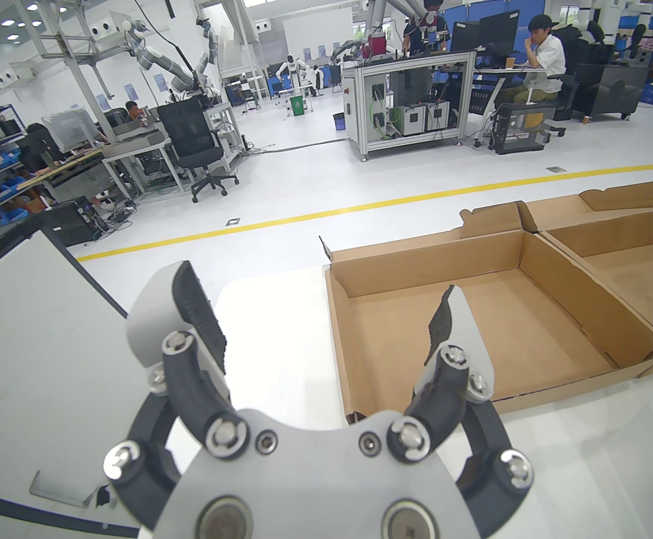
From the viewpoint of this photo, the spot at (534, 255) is 0.35 m away.
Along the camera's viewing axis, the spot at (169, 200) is 3.09 m out.
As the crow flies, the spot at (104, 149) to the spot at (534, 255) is 4.29 m.
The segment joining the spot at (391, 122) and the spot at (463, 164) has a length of 1.05 m.
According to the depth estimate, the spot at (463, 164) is 2.41 m from the camera.
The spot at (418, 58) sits 2.39 m from the camera.
